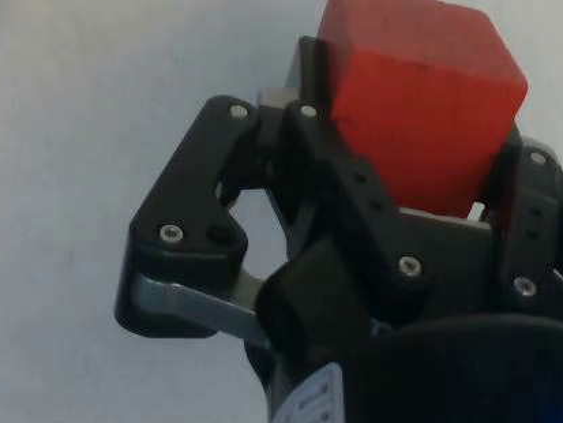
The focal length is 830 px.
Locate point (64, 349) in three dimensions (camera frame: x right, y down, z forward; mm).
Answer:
(-137, 88, 530)

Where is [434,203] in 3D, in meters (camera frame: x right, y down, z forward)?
(0.038, -0.002, 0.207)

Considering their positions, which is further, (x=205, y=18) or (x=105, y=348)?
(x=105, y=348)

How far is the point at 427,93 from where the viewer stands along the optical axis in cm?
19.0

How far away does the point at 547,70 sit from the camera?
432 millimetres

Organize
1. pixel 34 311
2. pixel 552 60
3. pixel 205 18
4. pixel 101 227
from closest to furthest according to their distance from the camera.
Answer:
1. pixel 205 18
2. pixel 552 60
3. pixel 101 227
4. pixel 34 311

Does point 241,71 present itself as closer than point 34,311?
Yes

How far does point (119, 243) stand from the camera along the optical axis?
0.48 m

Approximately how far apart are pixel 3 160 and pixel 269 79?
0.15m

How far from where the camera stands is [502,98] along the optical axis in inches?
7.52

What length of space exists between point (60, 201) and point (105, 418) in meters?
0.18

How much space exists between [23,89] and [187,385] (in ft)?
0.77

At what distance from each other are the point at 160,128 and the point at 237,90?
4.7 centimetres

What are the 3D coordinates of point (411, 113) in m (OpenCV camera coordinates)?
(0.030, -0.023, 0.193)

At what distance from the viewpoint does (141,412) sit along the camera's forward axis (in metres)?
0.57

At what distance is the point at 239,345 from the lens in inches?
21.19

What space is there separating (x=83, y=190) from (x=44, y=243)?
0.04 m

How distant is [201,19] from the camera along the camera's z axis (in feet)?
1.32

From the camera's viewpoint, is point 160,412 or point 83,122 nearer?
point 83,122

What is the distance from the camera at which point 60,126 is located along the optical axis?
1.421ft

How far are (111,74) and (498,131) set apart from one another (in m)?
0.27

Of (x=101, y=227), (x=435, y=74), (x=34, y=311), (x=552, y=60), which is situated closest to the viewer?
(x=435, y=74)

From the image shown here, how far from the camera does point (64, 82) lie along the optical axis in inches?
16.47
